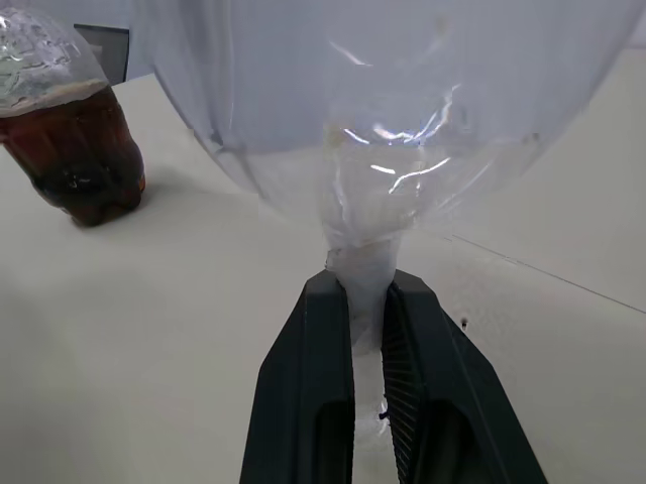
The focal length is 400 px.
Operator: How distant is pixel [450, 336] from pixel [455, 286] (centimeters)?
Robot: 12.2cm
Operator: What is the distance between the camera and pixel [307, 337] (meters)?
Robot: 0.068m
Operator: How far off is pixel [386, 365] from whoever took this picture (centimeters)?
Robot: 7.9cm
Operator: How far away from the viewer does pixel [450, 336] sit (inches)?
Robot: 2.7in
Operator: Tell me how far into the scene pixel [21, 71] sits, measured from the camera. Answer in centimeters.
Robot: 20.3cm
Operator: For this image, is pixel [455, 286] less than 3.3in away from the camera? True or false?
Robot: false
